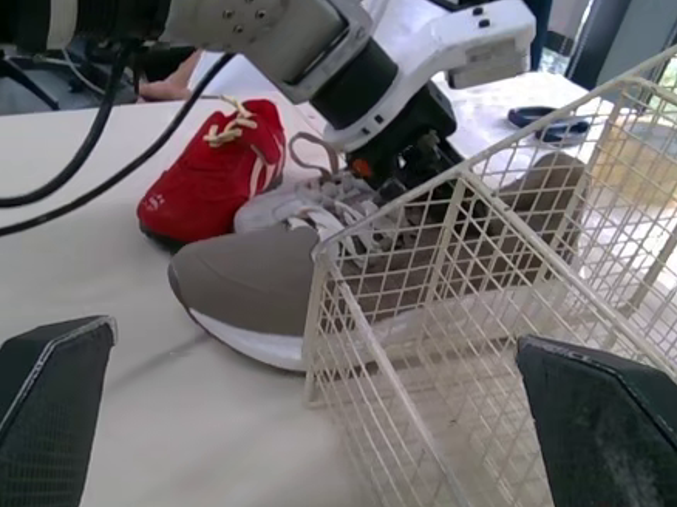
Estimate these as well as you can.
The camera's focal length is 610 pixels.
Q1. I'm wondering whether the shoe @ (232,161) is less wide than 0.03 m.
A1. Nope

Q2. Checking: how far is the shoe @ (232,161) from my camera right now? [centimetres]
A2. 44.0 cm

